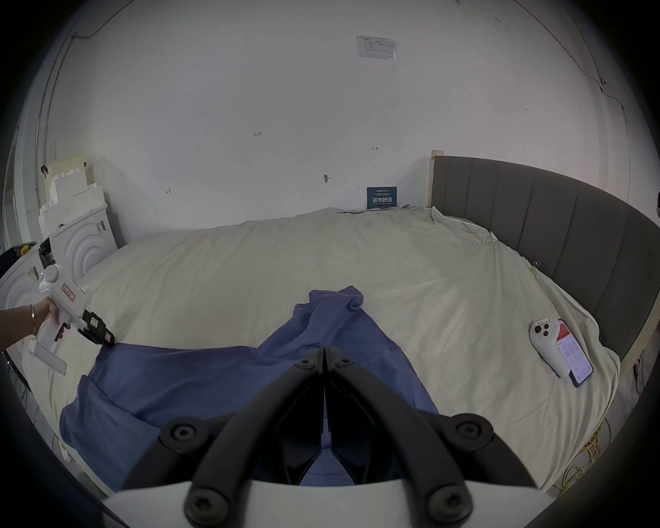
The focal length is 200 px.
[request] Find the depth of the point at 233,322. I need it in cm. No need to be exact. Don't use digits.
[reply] Thirty-five centimetres
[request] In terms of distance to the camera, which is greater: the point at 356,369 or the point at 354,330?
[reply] The point at 354,330
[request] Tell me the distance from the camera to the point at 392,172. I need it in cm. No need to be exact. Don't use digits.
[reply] One hundred centimetres
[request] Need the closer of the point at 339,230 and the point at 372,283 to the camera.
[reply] The point at 372,283
